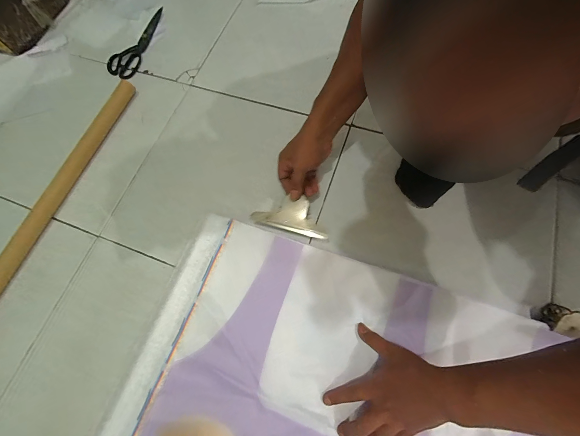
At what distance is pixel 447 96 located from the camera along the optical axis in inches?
14.81

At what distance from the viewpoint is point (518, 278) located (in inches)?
16.18

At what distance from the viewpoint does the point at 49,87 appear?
0.598 m

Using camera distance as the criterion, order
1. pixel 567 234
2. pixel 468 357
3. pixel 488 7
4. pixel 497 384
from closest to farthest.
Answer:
pixel 497 384, pixel 488 7, pixel 468 357, pixel 567 234

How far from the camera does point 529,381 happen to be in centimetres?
23.2

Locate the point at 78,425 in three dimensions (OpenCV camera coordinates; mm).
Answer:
(-323, 316, 375)

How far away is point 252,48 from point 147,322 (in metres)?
0.659

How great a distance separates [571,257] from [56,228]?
95.3 centimetres

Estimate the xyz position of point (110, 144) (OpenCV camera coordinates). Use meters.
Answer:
(-0.380, -0.155, 0.521)

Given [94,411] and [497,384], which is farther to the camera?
[94,411]

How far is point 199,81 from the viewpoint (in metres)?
0.588

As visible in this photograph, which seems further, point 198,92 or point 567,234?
point 198,92

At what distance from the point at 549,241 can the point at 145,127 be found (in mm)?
824

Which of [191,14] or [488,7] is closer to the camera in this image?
[488,7]

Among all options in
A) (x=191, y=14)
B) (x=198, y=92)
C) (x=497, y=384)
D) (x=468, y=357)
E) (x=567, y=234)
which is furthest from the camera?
(x=191, y=14)

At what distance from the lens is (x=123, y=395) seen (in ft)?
1.245

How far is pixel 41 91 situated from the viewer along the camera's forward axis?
594 millimetres

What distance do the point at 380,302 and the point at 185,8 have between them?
888 millimetres

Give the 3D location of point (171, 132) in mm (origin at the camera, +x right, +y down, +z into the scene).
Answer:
(-261, -187, 541)

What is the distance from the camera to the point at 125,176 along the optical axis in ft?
1.697

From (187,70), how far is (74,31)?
0.355 metres

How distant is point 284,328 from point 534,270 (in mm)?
432

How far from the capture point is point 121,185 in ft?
1.677
